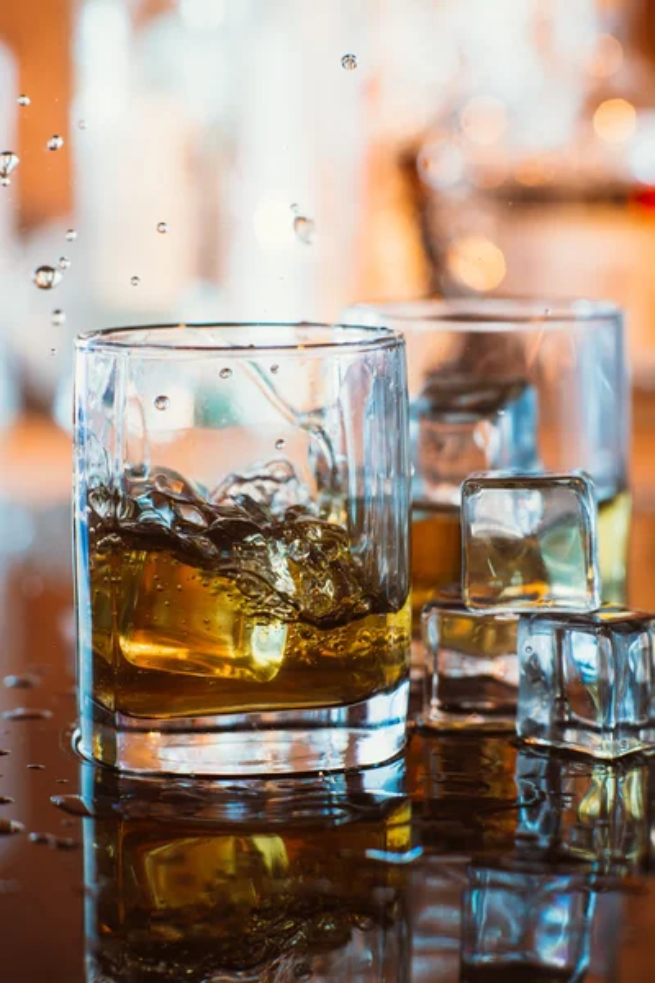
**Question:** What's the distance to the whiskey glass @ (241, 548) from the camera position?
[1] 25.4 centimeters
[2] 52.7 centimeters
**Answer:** 2

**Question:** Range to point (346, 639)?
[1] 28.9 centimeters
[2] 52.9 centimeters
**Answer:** 2

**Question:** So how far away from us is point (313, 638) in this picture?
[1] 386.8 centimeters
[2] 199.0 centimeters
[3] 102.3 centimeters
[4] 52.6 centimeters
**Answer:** 4

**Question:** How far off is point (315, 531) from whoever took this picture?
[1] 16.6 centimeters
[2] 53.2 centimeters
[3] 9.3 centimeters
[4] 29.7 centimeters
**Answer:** 2

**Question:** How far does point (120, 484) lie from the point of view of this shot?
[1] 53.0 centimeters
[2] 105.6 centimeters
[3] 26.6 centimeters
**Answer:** 1

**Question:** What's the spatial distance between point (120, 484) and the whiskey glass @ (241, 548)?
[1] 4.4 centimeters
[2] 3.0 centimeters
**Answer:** 2

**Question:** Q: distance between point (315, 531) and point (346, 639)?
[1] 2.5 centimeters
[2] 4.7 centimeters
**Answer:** 1

